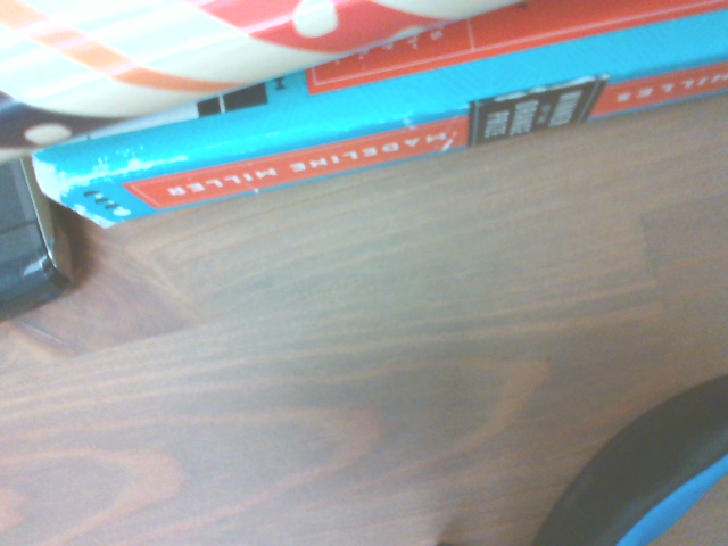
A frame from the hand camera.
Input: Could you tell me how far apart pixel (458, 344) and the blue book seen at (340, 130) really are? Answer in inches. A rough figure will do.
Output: 2 in
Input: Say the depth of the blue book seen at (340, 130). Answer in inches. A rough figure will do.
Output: 5 in
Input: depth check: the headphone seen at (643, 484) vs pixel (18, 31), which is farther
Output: the headphone seen at (643, 484)
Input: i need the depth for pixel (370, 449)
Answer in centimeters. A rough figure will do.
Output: 15 cm
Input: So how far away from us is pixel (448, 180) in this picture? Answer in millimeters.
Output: 147 mm
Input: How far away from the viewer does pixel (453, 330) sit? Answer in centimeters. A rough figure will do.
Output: 15 cm
